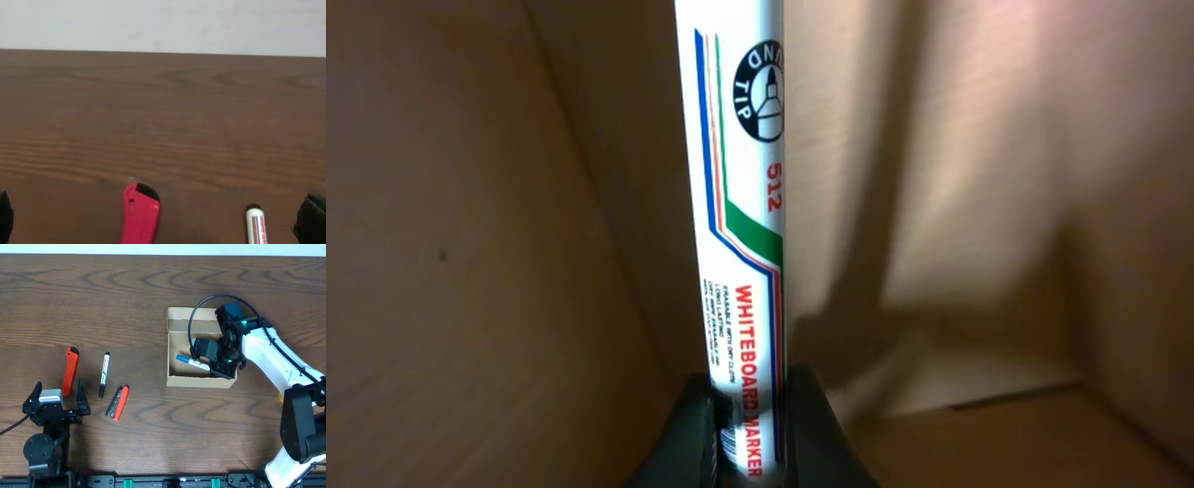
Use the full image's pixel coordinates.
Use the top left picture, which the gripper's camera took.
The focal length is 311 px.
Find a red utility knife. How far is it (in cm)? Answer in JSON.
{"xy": [137, 232], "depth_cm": 26.7}
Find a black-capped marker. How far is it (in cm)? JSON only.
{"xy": [255, 237], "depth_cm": 25.8}
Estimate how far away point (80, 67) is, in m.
0.579
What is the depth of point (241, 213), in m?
0.294
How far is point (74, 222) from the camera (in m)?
0.289
